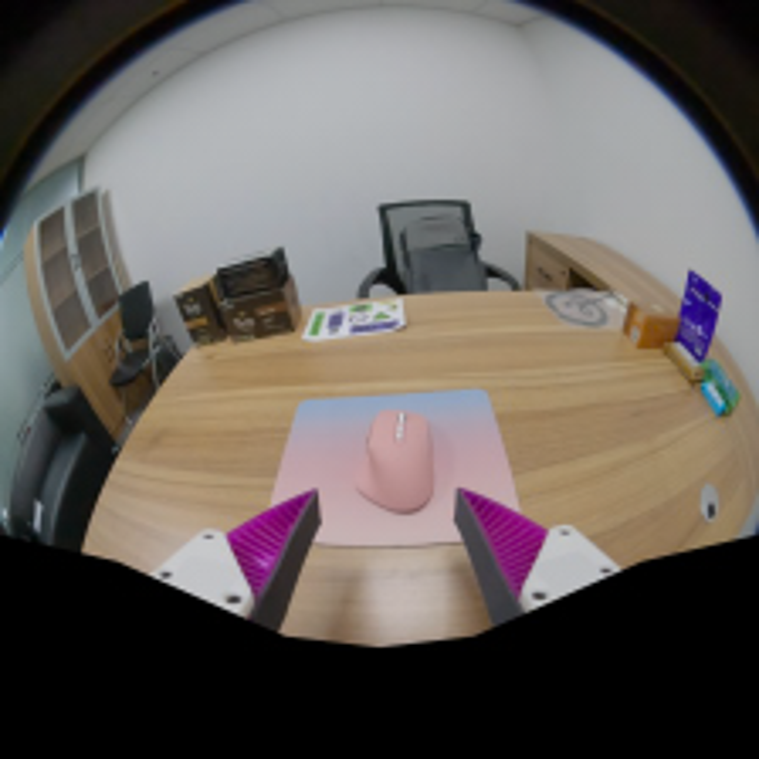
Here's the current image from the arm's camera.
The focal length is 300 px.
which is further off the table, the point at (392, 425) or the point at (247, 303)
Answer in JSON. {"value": "point at (247, 303)"}
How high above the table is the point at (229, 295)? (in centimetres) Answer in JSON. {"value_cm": 11.0}
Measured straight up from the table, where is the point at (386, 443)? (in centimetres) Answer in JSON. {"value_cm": 4.3}
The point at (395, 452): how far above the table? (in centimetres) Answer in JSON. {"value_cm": 4.2}
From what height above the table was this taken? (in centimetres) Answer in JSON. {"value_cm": 27.4}
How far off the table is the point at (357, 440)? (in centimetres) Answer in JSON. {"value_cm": 0.0}
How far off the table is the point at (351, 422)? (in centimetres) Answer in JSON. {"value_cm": 0.0}
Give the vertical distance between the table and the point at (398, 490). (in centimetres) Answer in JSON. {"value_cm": 2.3}
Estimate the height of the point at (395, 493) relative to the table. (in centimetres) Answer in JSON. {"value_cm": 2.1}
